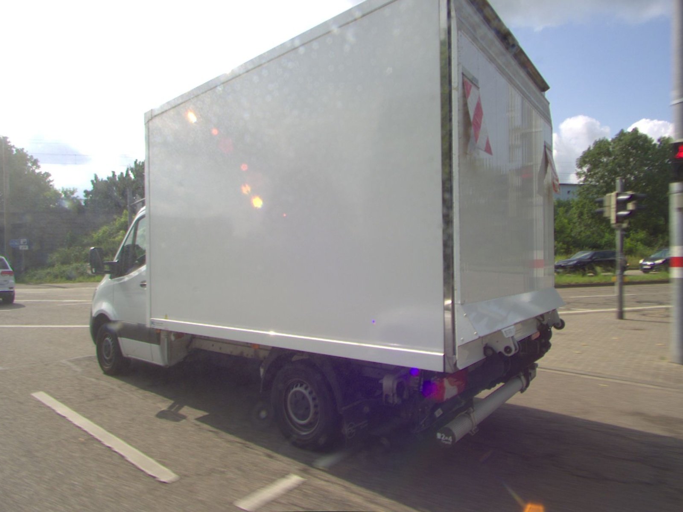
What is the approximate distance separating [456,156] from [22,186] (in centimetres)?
8581

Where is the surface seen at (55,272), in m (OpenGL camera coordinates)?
(-23.18, -1.32, -33.04)

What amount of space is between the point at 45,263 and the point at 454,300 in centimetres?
4266

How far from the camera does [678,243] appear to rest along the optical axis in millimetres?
52570

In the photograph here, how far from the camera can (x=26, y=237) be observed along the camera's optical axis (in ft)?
110

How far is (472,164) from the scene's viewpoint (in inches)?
121

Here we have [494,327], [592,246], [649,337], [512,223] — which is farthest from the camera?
[592,246]

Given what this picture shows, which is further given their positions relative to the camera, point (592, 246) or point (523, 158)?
point (592, 246)

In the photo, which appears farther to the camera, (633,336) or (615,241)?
(615,241)

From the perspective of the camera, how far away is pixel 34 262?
1526 inches

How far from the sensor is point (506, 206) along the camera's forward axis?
3.66m

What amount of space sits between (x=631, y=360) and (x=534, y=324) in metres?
4.25

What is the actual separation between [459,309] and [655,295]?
19.0 m

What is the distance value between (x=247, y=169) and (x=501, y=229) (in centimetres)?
217

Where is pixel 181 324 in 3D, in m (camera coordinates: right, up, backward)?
(-1.54, -0.64, -3.96)

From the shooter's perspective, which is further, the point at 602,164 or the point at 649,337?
the point at 602,164

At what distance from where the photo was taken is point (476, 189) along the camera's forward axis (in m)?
3.12

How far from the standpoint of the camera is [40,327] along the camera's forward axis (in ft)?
33.4

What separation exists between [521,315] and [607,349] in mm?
5555

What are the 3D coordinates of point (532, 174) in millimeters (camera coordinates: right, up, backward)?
(1888, 771, -4240)

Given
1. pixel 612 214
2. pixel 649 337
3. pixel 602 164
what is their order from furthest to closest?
pixel 602 164
pixel 612 214
pixel 649 337

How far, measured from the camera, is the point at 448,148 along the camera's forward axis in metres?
2.64

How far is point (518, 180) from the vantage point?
13.2ft
